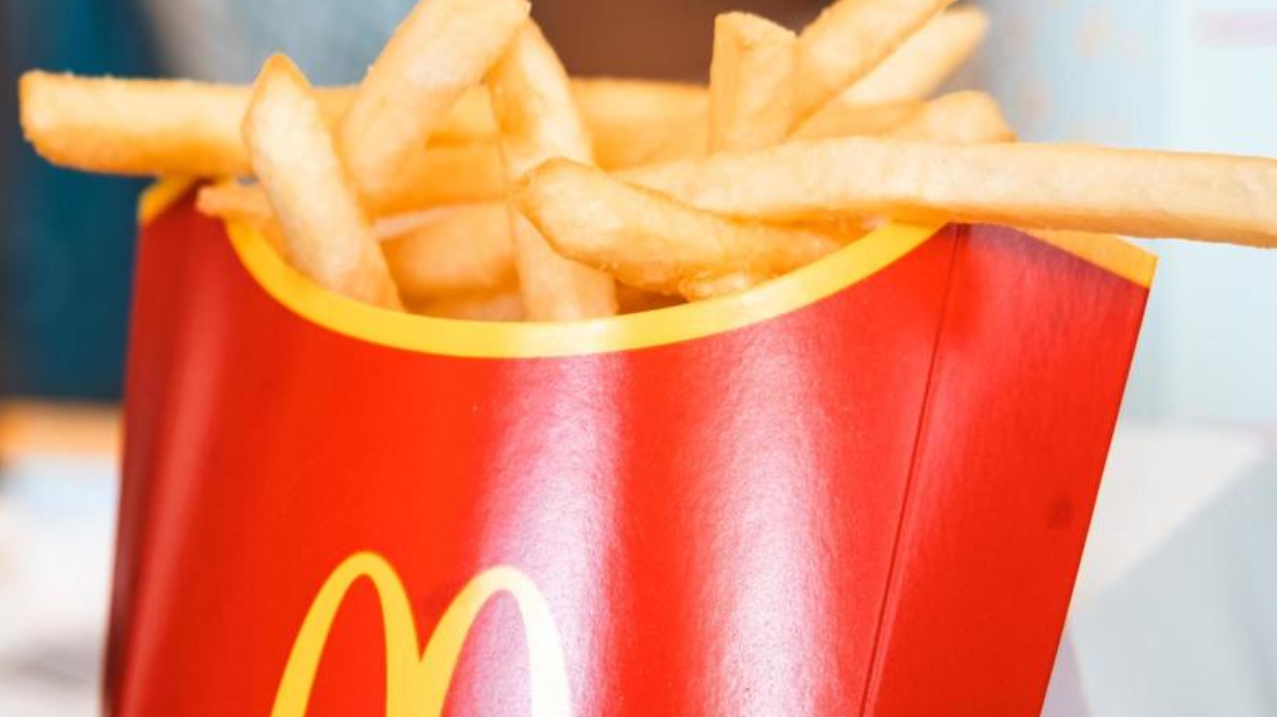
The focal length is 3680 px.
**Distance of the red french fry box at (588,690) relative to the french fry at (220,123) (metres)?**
0.079 meters

